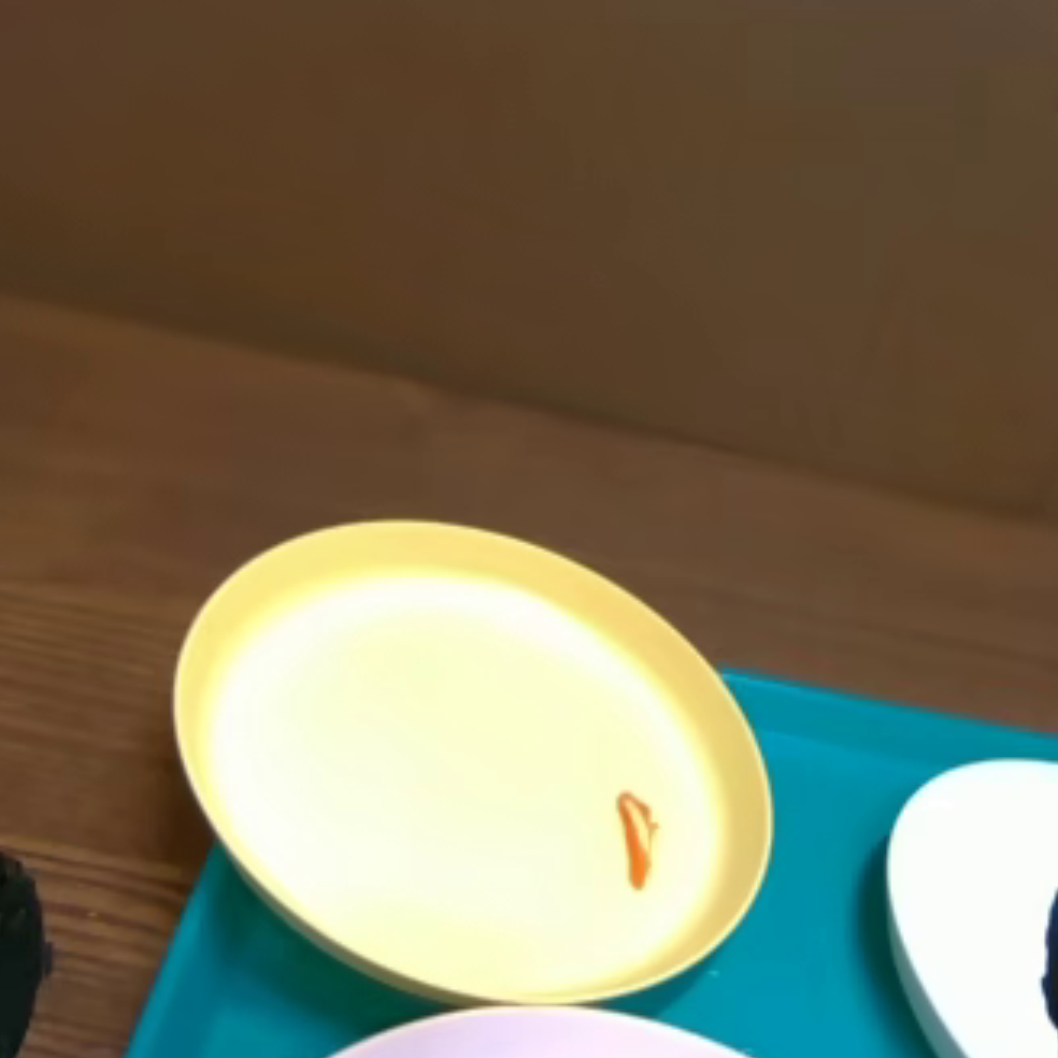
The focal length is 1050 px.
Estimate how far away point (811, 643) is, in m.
0.456
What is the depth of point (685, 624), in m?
0.450
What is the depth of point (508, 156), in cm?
54.6
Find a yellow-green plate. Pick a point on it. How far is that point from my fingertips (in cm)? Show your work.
Where the fingertips would meet: at (536, 912), depth ~ 9.5 cm
Yellow-green plate: at (472, 749), depth ~ 33.8 cm
Ahead = object depth - fingertip depth = 33.8 - 9.5 = 24.3 cm
Right of the fingertips ~ -2.3 cm
Down from the fingertips ~ 3.3 cm
Straight-line distance = sqrt(ahead**2 + right**2 + down**2) = sqrt(24.3**2 + (-2.3)**2 + 3.3**2) = 24.6 cm
